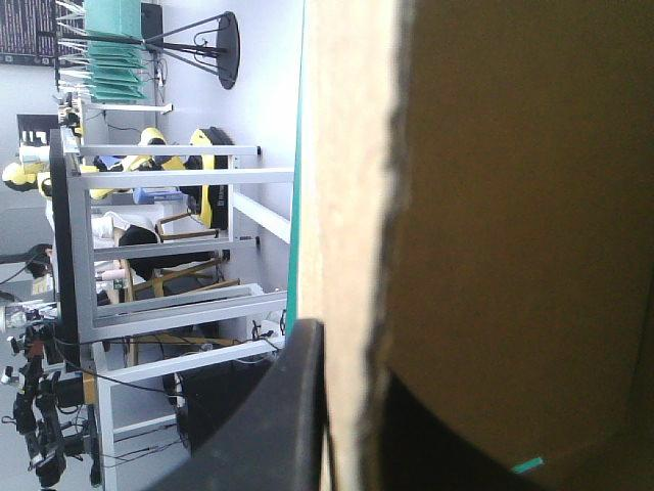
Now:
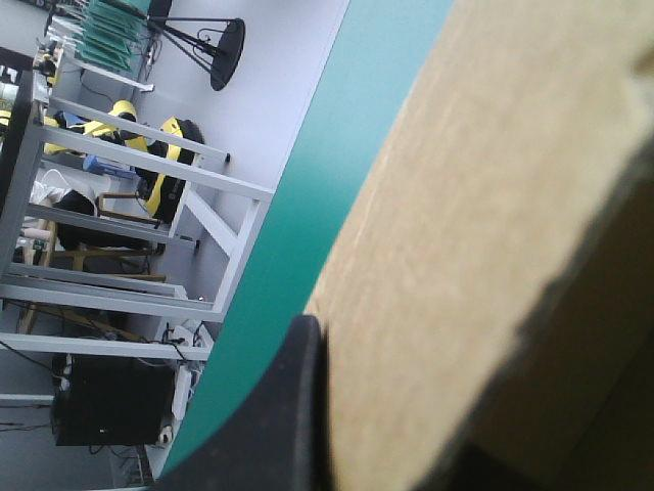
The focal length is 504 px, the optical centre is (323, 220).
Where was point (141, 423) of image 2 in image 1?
hidden
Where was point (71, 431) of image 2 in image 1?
[199, 440]
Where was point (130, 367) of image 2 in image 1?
[232, 370]
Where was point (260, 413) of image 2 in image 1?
on the gripper
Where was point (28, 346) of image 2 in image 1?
[136, 376]
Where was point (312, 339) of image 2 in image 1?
on the gripper
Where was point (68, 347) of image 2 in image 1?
[173, 367]
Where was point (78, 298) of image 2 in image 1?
[165, 321]
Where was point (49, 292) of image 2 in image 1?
[139, 323]
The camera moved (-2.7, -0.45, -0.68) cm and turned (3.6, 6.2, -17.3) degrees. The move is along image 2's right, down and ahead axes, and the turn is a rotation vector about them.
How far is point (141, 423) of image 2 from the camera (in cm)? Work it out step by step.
Same point in image 1: hidden, so can't triangulate
Depth ≈ 251.2 cm
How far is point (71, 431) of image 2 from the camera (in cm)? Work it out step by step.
Same point in image 1: (199, 440)
Lens distortion: small
Corrected for the turn = (199, 440) rotated by (-3.6, -6.2, 17.3) degrees = (66, 429)
Disparity in x = 66 - 71 = -5 px, too small to triangulate
Depth ≈ 234.7 cm
